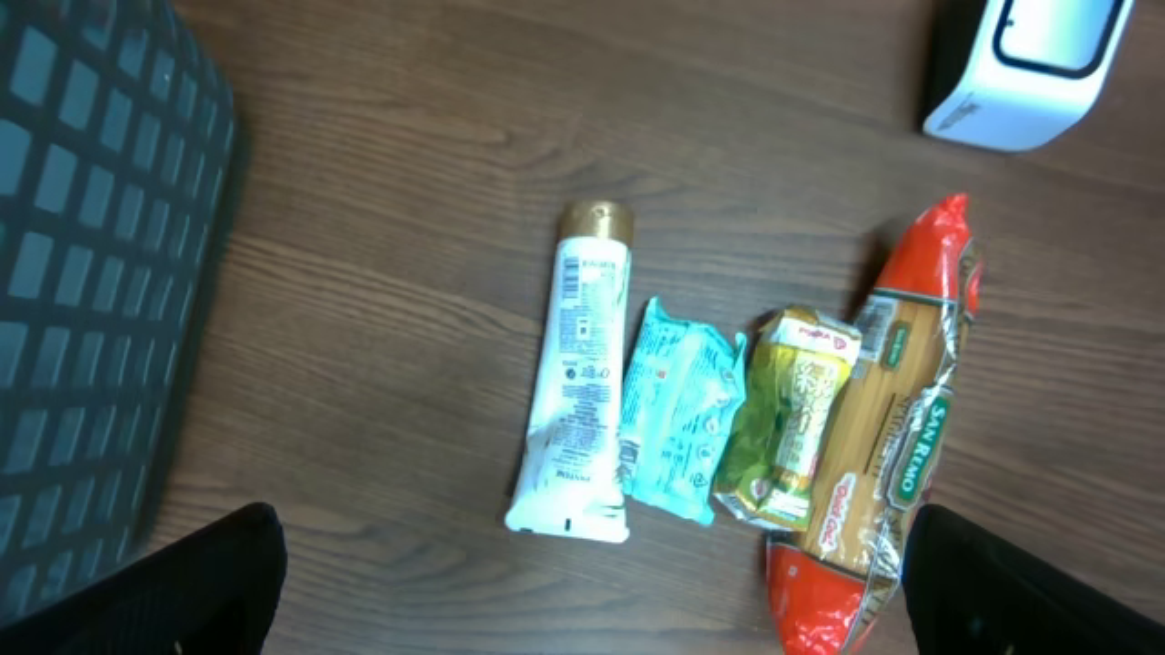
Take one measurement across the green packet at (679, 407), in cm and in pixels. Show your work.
Physical size ~ 12.2 cm
Opposite edges: (654, 505), (701, 323)
Size in the image = sqrt((701 - 654)**2 + (505 - 323)**2) = 188 px
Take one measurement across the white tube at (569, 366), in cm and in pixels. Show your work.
Physical size ~ 20.7 cm
Opposite edges: (566, 535), (572, 205)
Size in the image = sqrt((572 - 566)**2 + (535 - 205)**2) = 330 px
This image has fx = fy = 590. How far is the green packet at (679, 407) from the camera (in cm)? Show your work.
Depth = focal length * physical size / size in the image = 590 * 12.2 / 188 = 38.3 cm
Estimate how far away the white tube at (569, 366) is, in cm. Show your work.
Depth = focal length * physical size / size in the image = 590 * 20.7 / 330 = 37.0 cm
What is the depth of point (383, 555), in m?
0.39
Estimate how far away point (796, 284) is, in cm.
42.1
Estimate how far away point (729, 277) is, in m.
0.42
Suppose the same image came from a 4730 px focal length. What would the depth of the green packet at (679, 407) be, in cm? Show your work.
Depth = focal length * physical size / size in the image = 4730 * 12.2 / 188 = 306.9 cm
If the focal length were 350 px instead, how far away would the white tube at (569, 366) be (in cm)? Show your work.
Depth = focal length * physical size / size in the image = 350 * 20.7 / 330 = 22.0 cm
